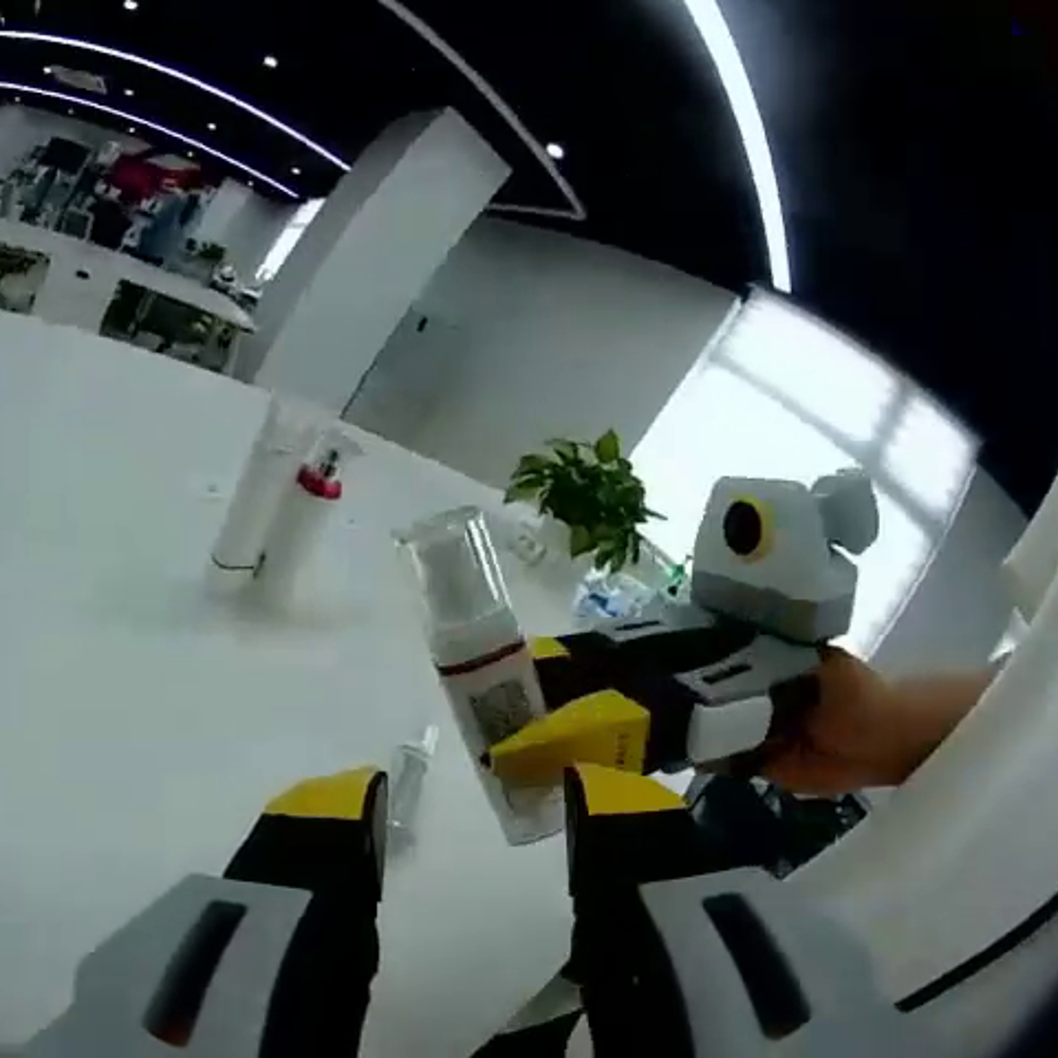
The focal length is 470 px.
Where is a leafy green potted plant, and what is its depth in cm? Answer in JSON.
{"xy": [583, 486], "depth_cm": 104.7}
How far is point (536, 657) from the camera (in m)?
0.171
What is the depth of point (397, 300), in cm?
258.9
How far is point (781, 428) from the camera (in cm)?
207.5
